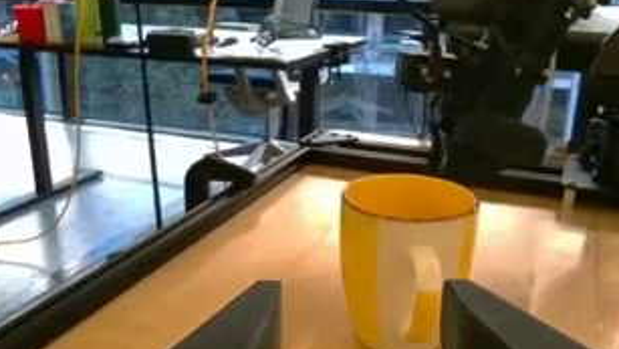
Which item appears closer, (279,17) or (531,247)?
(531,247)

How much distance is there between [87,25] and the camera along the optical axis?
2.323 meters

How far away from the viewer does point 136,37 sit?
7.810ft

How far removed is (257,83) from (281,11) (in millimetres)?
491

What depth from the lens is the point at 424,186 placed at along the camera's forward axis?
0.454m

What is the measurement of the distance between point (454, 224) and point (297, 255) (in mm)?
215

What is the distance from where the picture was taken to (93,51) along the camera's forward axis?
226.2cm

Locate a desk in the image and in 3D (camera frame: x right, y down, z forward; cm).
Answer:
[297, 53], at (-4.4, -40.5, 221.0)

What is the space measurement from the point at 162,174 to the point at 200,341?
3.211 meters

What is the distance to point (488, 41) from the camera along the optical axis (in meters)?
0.505

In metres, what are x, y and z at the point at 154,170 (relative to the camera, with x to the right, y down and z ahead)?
(-0.720, -0.017, 2.992)

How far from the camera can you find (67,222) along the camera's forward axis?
110.54 inches

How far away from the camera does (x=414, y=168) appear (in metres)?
0.795

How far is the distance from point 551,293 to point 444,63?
0.201 m

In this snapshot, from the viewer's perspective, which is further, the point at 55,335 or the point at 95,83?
the point at 95,83

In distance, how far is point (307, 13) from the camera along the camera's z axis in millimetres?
2816

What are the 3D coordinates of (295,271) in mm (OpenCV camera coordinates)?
(-13, 81, 544)

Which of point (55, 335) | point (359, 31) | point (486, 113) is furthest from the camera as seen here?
point (359, 31)
